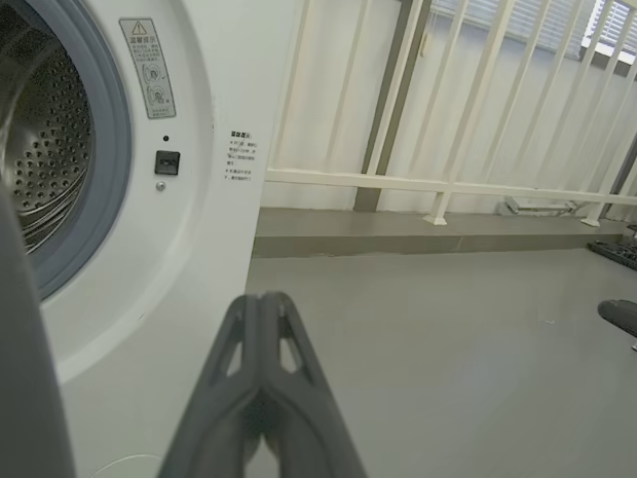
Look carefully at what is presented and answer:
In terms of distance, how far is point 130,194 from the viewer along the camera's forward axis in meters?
0.43

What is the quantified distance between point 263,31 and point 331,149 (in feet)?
3.56

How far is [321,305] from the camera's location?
121.0cm

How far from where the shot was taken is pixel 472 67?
1.56 metres

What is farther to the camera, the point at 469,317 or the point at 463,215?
the point at 463,215

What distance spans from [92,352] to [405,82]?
123.8 cm

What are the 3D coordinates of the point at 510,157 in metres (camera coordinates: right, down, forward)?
(0.646, -0.279, 1.792)

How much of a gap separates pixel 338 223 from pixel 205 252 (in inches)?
44.07

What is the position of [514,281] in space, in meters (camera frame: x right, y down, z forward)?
(0.591, 0.128, 1.624)

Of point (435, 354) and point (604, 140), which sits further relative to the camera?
point (604, 140)

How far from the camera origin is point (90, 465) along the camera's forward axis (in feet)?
1.68

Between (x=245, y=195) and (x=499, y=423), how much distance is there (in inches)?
29.08

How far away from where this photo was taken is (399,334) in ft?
3.86

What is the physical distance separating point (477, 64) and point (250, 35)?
1.33 m

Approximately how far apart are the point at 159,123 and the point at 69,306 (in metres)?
0.18

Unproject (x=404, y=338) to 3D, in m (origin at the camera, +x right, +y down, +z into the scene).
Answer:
(0.185, 0.221, 1.165)

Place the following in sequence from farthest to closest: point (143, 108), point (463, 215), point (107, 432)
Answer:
1. point (463, 215)
2. point (107, 432)
3. point (143, 108)

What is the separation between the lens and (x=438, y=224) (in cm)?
174.5

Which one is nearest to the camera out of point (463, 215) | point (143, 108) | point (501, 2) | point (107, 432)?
point (143, 108)

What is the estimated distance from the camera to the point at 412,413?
93.7 centimetres

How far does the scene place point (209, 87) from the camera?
41.0 cm

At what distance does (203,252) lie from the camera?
0.47m

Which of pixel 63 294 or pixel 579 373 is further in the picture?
pixel 579 373
